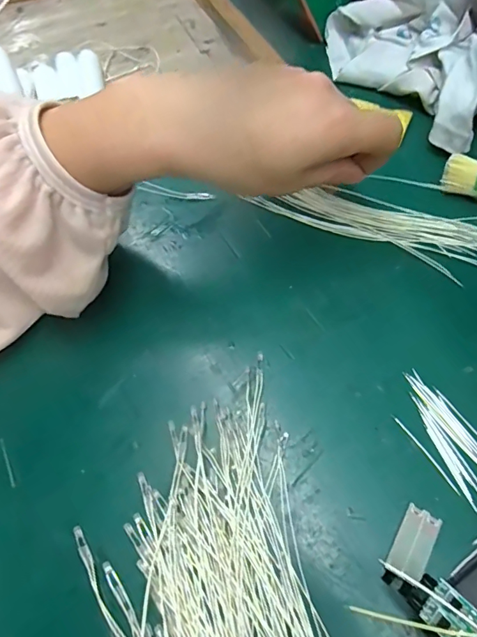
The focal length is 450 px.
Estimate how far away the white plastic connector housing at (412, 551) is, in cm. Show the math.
Edge pixels: (427, 512), (395, 589)
Physical span ~ 3.9 cm
Apparent span = sqrt((427 - 395)**2 + (589 - 512)**2) = 83 px
Depth = focal length * physical span / apparent span = 450 * 3.9 / 83 = 21.1 cm
